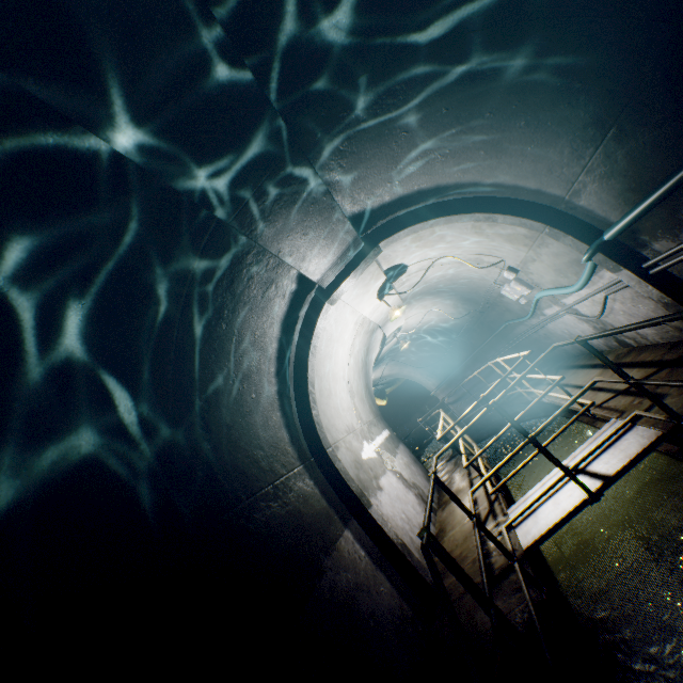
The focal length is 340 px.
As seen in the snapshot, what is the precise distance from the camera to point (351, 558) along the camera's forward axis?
3746 millimetres

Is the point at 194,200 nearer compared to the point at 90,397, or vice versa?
the point at 90,397

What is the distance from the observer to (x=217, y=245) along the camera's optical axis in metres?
2.84

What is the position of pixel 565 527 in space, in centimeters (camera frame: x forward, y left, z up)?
(512, -335, -279)

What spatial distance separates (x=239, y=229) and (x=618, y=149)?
3.19 meters

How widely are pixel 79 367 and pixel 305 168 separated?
7.15ft

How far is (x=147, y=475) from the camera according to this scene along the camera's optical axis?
2.35m

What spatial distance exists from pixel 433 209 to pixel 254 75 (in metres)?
2.91

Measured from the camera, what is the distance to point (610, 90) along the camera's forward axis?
7.87ft

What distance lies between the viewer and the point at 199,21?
163cm

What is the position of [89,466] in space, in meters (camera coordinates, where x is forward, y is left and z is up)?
(2.01, 1.48, -0.74)

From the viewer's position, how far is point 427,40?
2266mm

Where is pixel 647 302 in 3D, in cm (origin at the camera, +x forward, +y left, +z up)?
(439, -393, 50)

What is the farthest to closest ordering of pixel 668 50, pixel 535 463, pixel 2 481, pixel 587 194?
pixel 535 463
pixel 587 194
pixel 668 50
pixel 2 481

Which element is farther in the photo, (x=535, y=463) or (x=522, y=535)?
(x=535, y=463)

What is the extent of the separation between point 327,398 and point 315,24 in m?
4.94

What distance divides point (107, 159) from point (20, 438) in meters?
1.52

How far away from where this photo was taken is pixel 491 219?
172 inches

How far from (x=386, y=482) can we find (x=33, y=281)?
577 centimetres

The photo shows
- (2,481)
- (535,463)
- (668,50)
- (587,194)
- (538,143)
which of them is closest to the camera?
(2,481)

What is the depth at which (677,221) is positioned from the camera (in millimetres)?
3047

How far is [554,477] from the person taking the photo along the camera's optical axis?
4289 millimetres

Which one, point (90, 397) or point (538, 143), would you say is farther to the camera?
point (538, 143)
